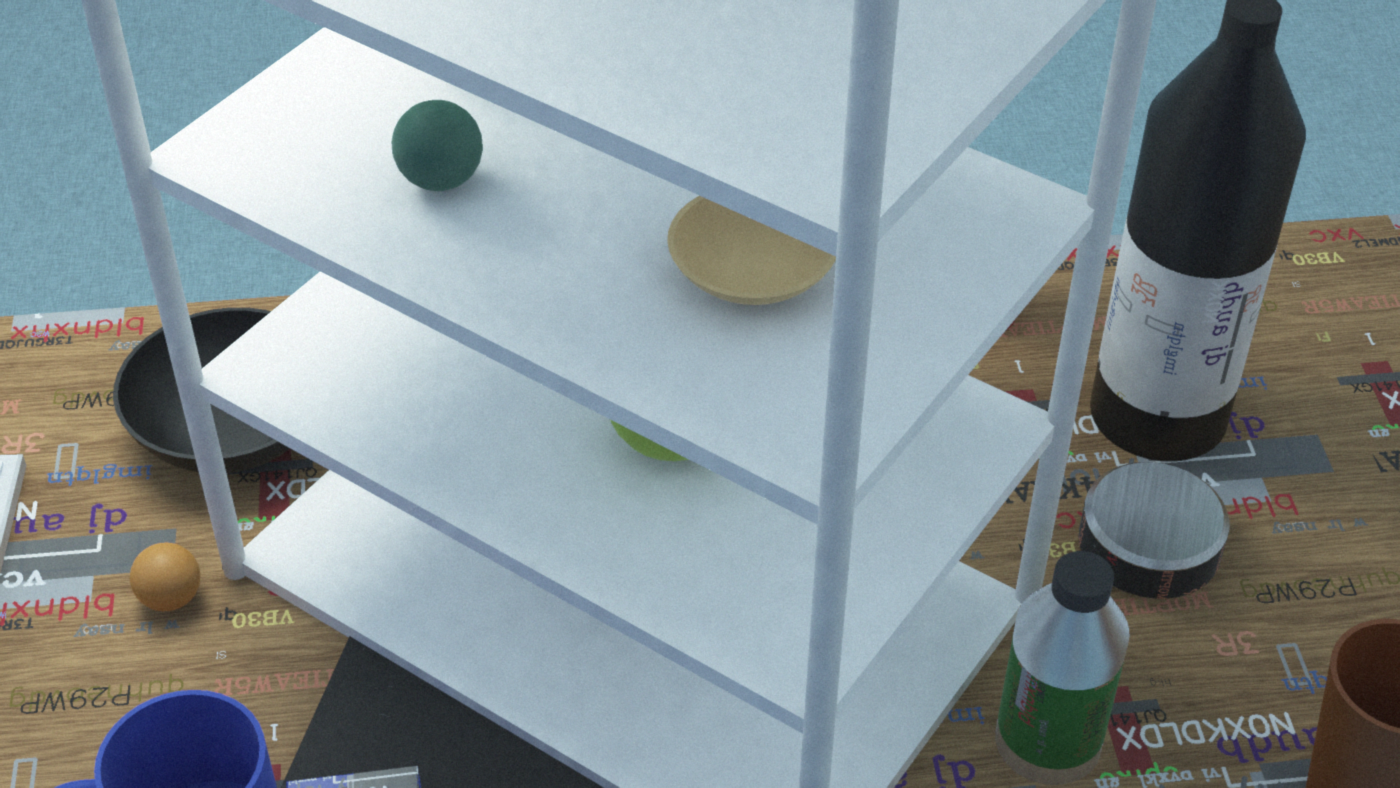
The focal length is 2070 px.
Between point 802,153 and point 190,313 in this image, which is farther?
point 190,313

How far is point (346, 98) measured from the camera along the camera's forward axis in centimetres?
104.6

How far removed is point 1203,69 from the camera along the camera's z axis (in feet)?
3.704

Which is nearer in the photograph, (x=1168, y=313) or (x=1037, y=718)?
(x=1037, y=718)

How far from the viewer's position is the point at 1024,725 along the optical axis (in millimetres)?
1104

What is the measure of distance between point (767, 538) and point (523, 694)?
20.0 cm

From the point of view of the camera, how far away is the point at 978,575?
3.993 feet

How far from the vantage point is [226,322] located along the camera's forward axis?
1.327 m

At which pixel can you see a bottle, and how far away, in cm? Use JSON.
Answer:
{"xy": [1199, 242], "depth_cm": 117.0}

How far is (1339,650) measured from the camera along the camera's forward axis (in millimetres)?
1055

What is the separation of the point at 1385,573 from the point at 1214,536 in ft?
0.375

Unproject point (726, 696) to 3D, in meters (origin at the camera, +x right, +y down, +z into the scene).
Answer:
(0.015, 0.169, 1.155)

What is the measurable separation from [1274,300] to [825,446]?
0.681m

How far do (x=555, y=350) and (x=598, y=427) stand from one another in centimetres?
17.8

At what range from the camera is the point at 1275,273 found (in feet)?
4.662

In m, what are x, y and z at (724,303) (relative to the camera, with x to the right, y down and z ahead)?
(0.011, -0.041, 0.941)

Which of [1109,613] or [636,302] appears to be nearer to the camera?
[636,302]

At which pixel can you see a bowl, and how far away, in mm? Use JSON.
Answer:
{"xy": [742, 255], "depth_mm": 958}

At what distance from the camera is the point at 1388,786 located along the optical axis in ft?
3.469
